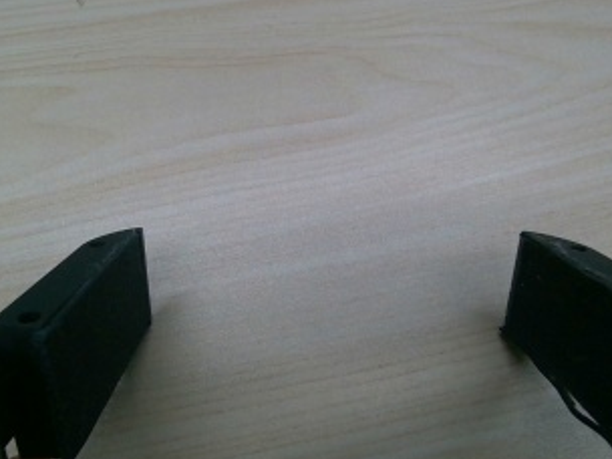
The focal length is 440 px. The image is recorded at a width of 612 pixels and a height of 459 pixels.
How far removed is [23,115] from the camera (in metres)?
0.129

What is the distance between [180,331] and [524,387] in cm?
7.9

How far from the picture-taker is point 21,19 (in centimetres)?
15.0

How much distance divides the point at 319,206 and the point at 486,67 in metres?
0.078

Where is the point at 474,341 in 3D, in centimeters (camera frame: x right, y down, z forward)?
(3.9, 2.6, 10.3)

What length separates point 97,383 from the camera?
0.229ft

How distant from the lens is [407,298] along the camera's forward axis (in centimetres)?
10.7

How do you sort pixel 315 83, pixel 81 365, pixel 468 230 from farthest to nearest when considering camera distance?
pixel 315 83 → pixel 468 230 → pixel 81 365

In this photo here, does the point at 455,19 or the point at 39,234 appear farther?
the point at 455,19

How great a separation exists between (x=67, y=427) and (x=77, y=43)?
0.432 feet

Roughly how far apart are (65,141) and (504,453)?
0.453 ft

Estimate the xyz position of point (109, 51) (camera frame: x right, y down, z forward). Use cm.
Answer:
(-6.6, -6.0, 14.4)

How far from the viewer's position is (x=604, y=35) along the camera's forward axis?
156mm

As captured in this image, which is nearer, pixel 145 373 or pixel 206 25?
pixel 145 373

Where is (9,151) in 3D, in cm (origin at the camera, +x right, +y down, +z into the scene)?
(-8.7, -2.3, 12.3)

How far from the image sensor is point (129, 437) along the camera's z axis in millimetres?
90

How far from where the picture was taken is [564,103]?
0.139 m

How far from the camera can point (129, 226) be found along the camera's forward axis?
113 millimetres

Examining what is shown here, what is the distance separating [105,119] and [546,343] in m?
0.128

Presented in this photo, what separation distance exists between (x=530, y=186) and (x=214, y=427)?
10.4 cm

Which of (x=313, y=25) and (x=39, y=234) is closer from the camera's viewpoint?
(x=39, y=234)

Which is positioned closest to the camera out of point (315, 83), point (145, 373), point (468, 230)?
point (145, 373)

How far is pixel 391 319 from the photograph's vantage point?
0.105 m
